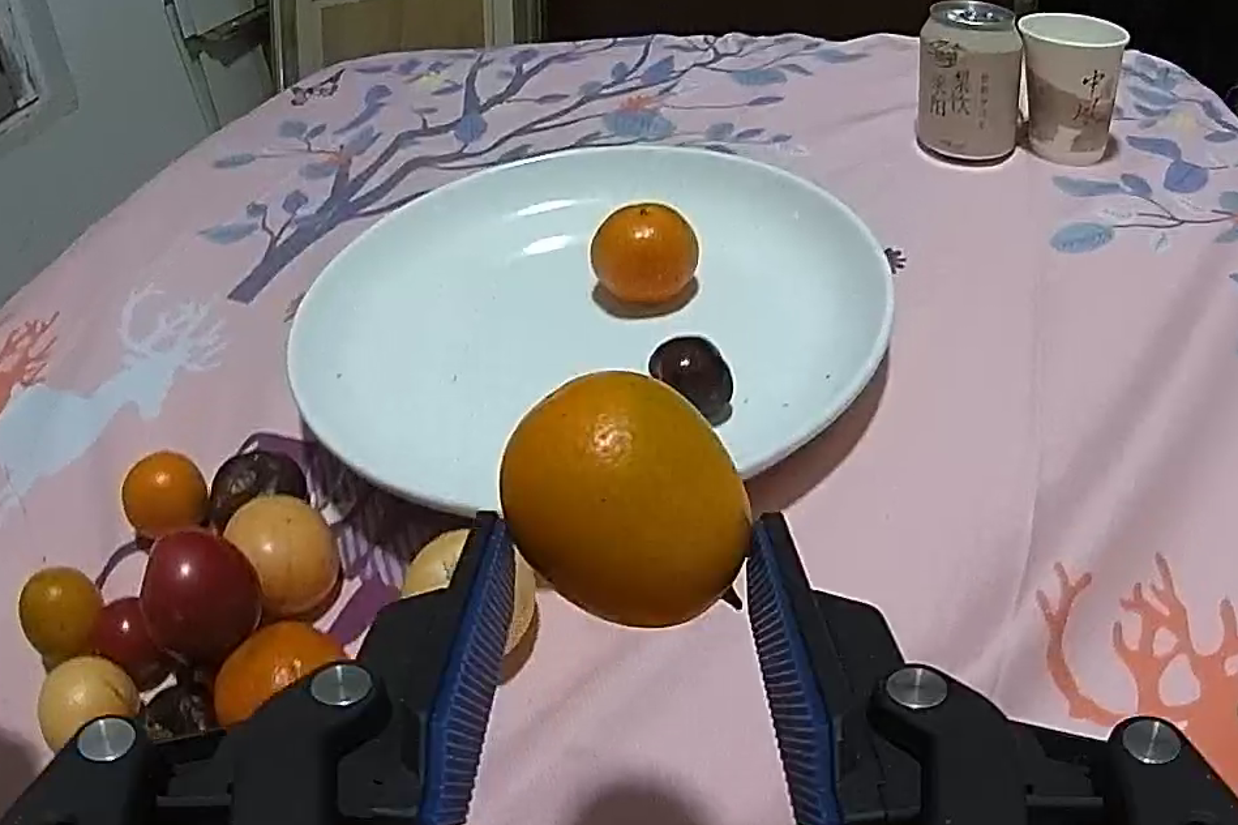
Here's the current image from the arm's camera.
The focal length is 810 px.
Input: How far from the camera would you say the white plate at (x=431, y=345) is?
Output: 35.9 centimeters.
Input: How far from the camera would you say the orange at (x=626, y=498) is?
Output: 10.9 centimeters.
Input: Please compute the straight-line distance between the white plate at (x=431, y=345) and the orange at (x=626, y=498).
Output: 26.7 centimeters.
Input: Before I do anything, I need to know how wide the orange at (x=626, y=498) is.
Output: 3.4 centimeters.
